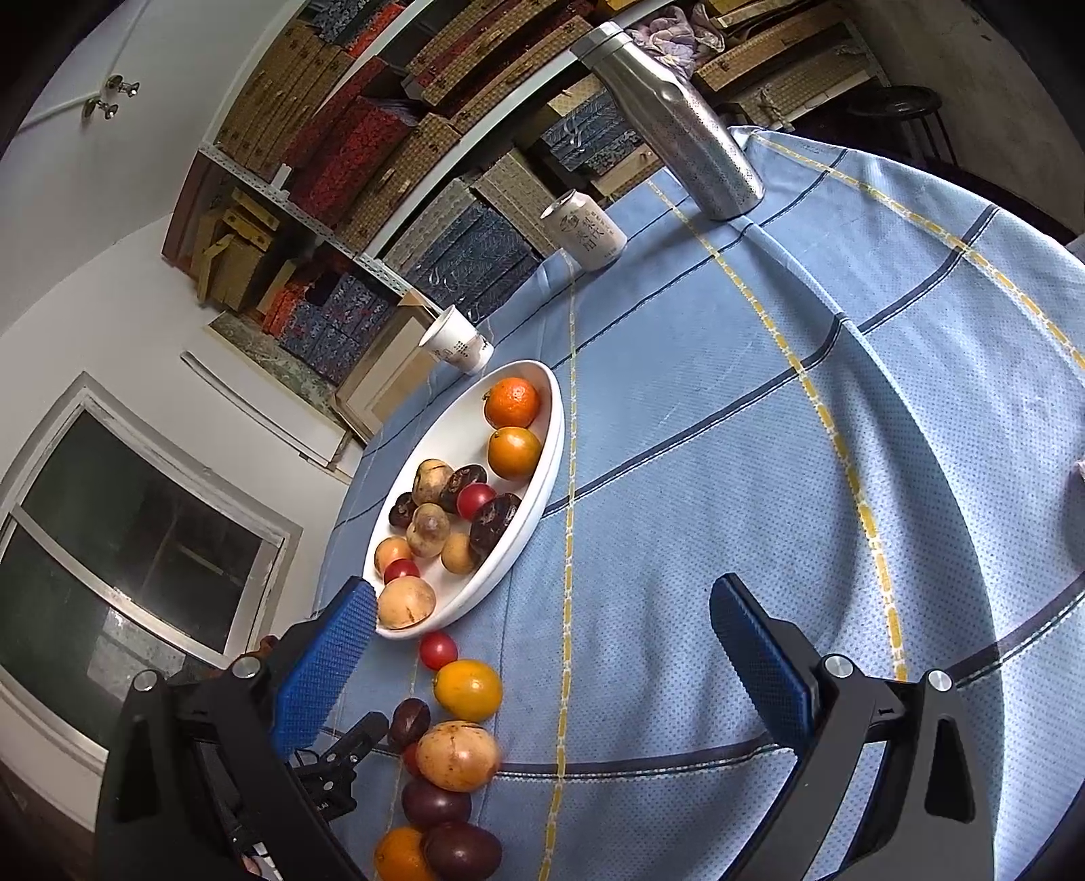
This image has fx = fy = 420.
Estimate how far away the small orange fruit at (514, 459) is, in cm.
28.3
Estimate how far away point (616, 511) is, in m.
0.231
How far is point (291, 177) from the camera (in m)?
0.962
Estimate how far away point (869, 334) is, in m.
0.156
